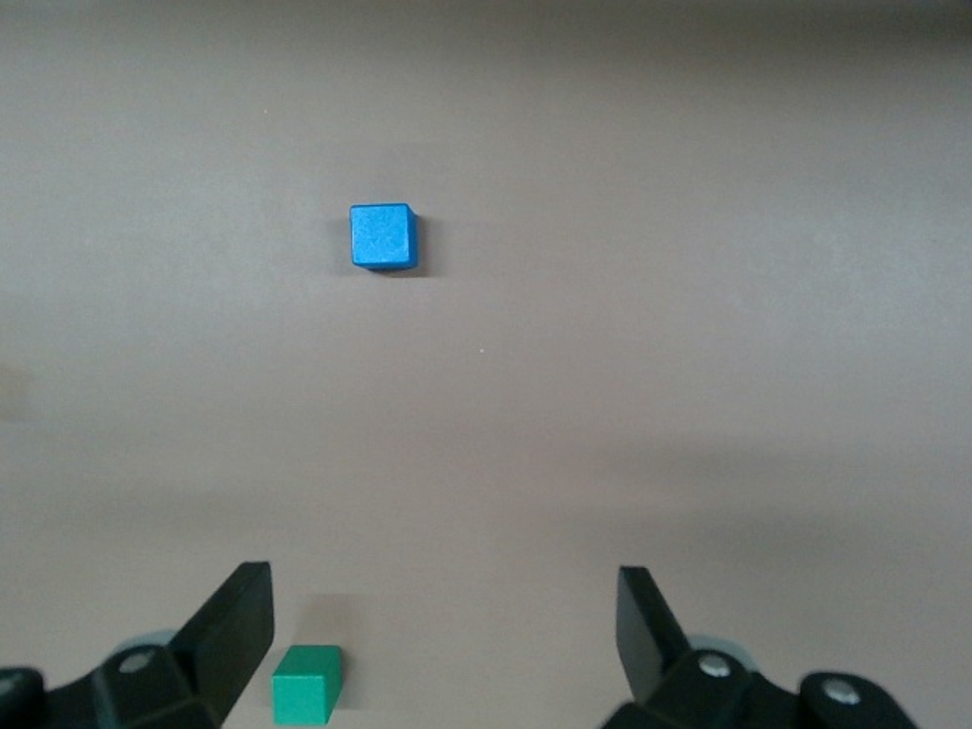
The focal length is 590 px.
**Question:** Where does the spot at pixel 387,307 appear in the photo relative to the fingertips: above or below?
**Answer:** above

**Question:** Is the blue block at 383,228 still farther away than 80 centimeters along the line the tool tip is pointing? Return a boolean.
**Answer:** false

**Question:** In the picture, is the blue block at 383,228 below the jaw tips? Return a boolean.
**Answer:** false

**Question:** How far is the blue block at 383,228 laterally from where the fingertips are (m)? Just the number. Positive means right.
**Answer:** -0.074

